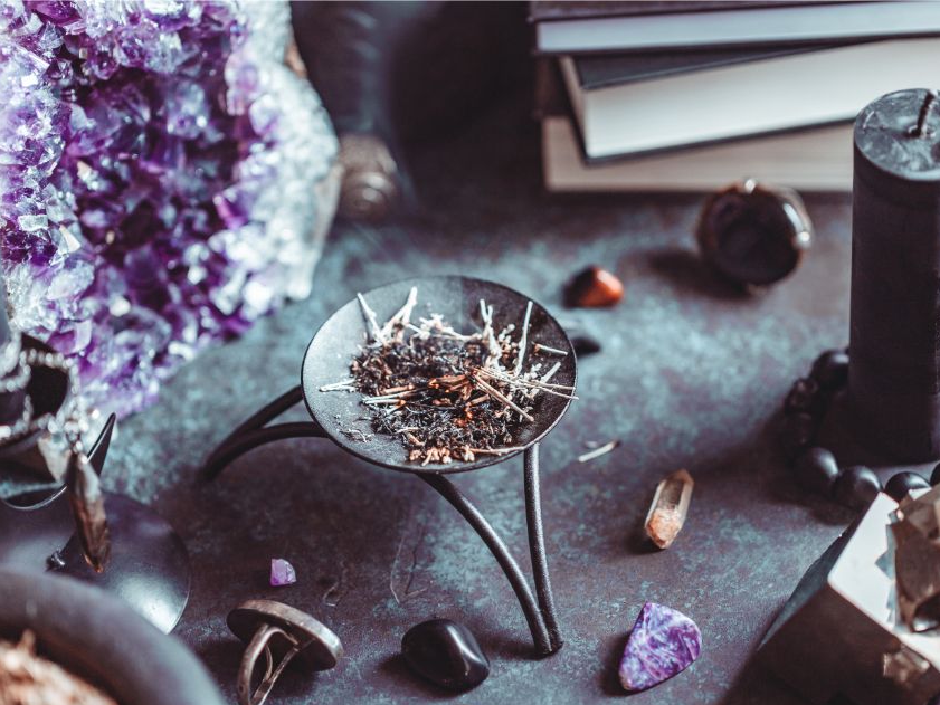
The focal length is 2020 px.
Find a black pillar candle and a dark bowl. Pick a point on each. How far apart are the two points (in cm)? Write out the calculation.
Black pillar candle: pixel (918, 272), depth ≈ 63.5 cm
Dark bowl: pixel (458, 317), depth ≈ 68.2 cm
Difference across the image ≈ 14.5 cm
Depth difference = 68.2 − 63.5 = 4.7 cm
Total distance = √(difference across the image² + depth difference²) = √(14.5² + 4.7²) = 15.2 cm
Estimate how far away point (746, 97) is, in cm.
75.1
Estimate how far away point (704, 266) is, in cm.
76.8
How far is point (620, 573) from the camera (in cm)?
65.8
